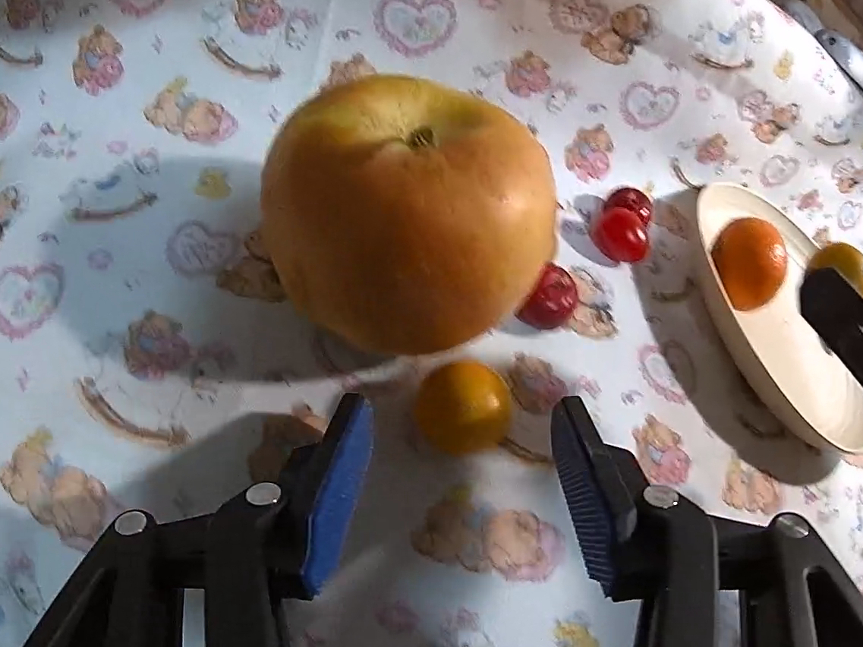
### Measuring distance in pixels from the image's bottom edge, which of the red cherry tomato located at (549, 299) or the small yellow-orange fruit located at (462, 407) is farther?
the red cherry tomato

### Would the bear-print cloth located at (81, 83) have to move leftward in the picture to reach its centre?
no

